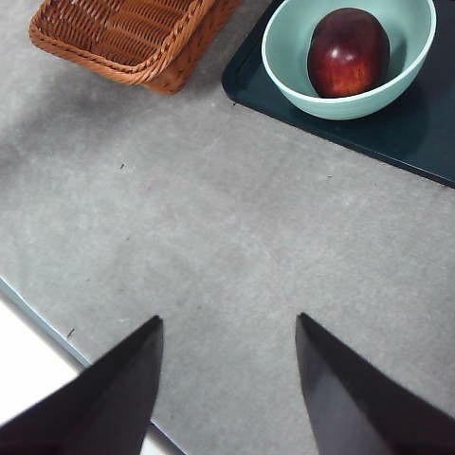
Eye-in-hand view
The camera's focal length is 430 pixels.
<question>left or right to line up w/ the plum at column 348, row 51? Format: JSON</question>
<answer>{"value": "right"}</answer>
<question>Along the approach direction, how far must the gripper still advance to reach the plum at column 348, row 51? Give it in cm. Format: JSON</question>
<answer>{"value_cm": 21.6}</answer>
